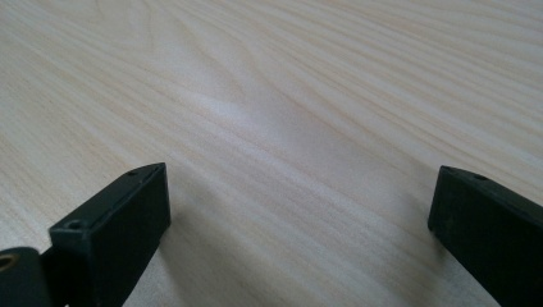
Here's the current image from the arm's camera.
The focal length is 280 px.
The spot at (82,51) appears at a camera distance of 13.7 centimetres.
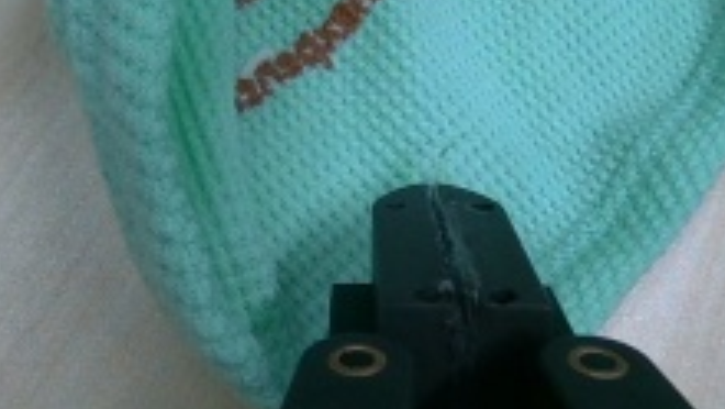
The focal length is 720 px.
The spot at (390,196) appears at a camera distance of 9.6 centimetres.
